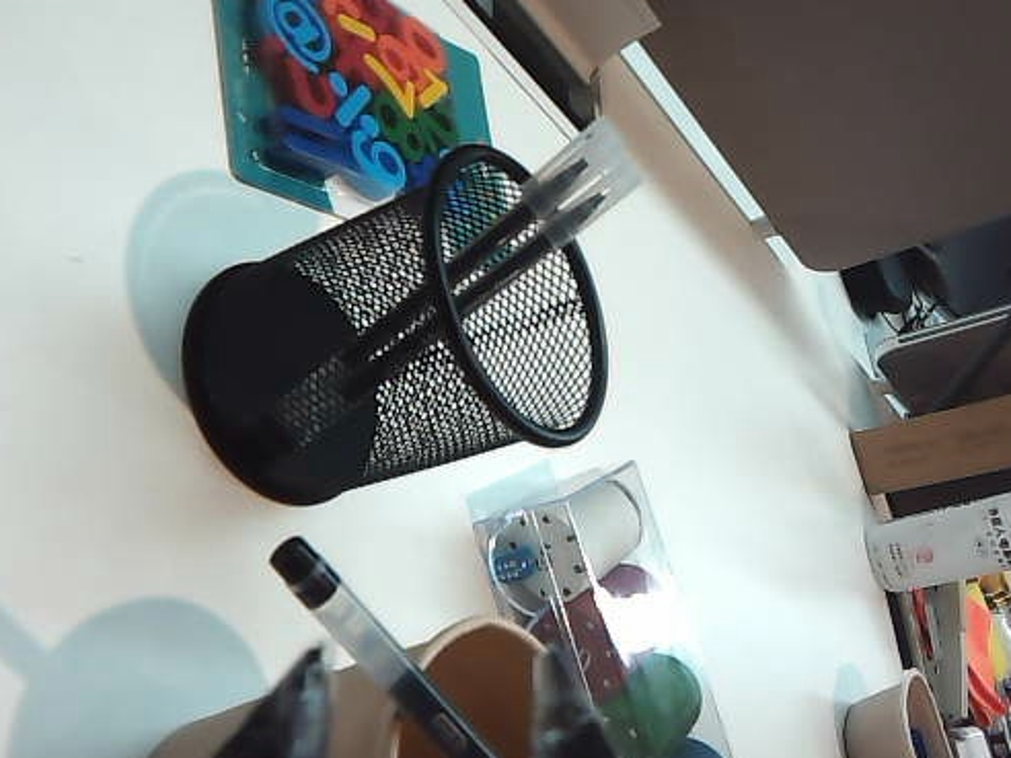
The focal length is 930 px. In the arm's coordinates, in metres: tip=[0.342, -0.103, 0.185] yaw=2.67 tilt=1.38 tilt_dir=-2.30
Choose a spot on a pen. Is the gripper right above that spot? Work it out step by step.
Pen: pixel (360, 631)
Going straight down, the gripper lands: left of the image
Gap right in the image ≈ 0.041 m
Gap up in the image ≈ 0.034 m
Image right, in the arm's axes = (cos(yaw), sin(yaw)) = (cos(2.67), sin(2.67)) = (-0.891, 0.454)
Image up, in the arm's axes = (-sin(yaw), cos(yaw)) = (-0.454, -0.891)
Move = gap right × image right + gap up × image up = 0.041 × (-0.891, 0.454) + 0.034 × (-0.454, -0.891) = (-0.052, -0.012) m
Goal = tip + move = (0.342, -0.103) + (-0.052, -0.012) = (0.290, -0.115) m
Length of the move = √((-0.052)² + (-0.012)²) = 0.053 m
Lined up (within 0.02 m)? 0.053 ≥ 0.02, so no
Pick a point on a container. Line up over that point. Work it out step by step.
Container: pixel (391, 344)
Going straight down, the gripper lands: left of the image
Gap right in the image ≈ 0.055 m
Gap up in the image ≈ 0.123 m
Image right, in the arm's axes = (cos(yaw), sin(yaw)) = (cos(2.67), sin(2.67)) = (-0.891, 0.454)
Image up, in the arm's axes = (-sin(yaw), cos(yaw)) = (-0.454, -0.891)
Move = gap right × image right + gap up × image up = 0.055 × (-0.891, 0.454) + 0.123 × (-0.454, -0.891) = (-0.105, -0.085) m
Goal = tip + move = (0.342, -0.103) + (-0.105, -0.085) = (0.237, -0.188) m
Length of the move = √((-0.105)² + (-0.085)²) = 0.135 m
Lined up to begin with (within 0.02 m)? 0.135 ≥ 0.02, so no
